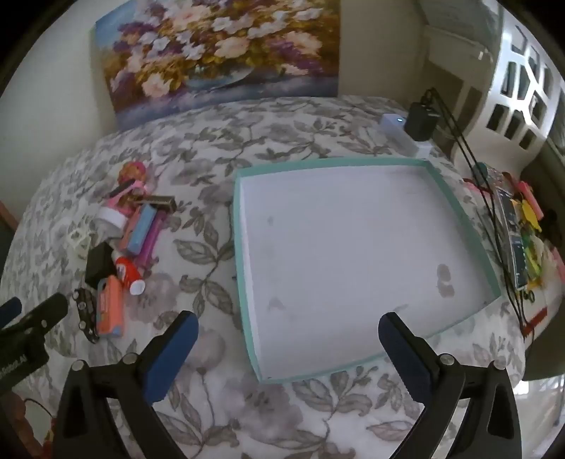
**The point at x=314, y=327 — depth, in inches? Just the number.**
7.6

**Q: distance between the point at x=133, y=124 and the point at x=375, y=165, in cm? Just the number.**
60.9

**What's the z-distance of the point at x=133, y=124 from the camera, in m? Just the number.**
0.417

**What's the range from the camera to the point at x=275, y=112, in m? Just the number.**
0.387

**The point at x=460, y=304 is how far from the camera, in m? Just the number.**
0.194

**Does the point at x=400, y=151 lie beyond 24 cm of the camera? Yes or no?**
yes

